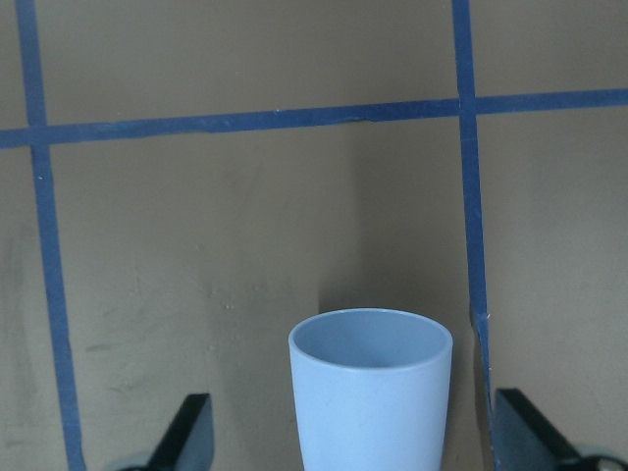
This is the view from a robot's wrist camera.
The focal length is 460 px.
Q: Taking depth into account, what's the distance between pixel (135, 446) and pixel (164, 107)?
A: 19.2 cm
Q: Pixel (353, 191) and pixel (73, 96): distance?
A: ~16.0 cm
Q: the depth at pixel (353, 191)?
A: About 25.7 cm.
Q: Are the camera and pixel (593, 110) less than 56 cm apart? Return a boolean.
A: True
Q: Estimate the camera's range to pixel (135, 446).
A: Maybe 25.9 cm.
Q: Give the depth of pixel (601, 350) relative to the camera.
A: About 27.3 cm.
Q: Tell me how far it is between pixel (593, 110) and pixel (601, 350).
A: I'd say 14.3 cm.
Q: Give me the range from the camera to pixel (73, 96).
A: Somewhere near 24.4 cm.
